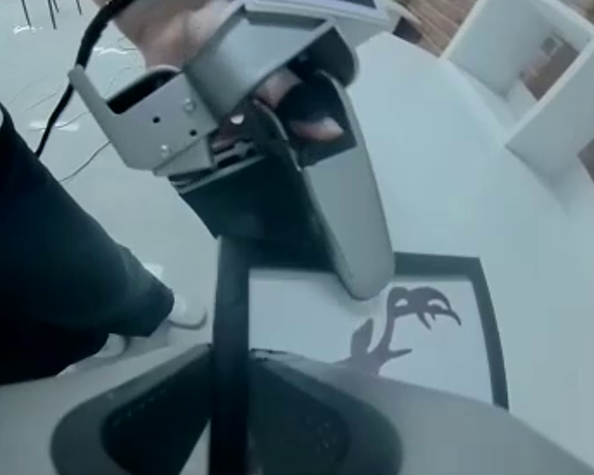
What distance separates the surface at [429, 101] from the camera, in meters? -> 0.378 meters.
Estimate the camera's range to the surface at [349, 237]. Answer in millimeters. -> 116 millimeters.
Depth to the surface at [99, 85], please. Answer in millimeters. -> 1044 millimeters.
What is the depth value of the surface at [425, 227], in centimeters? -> 23.6 centimeters.
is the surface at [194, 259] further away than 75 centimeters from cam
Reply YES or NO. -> YES.
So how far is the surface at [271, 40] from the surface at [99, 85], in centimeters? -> 165.7 centimeters.
